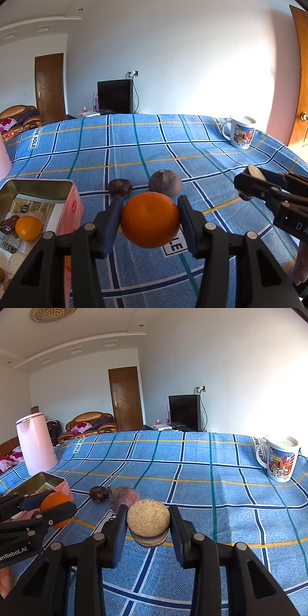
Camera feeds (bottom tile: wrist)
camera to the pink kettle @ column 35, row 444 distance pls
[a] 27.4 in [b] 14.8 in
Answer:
b
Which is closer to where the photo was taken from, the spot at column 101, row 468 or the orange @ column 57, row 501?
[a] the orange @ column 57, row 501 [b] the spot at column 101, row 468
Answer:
a
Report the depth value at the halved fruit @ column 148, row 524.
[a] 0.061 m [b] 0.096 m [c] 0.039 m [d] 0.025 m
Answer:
b
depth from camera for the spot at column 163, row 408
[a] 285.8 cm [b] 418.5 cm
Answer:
a
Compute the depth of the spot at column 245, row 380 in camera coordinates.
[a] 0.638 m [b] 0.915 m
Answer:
b
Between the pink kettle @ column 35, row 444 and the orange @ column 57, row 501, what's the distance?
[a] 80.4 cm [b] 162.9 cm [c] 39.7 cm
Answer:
c
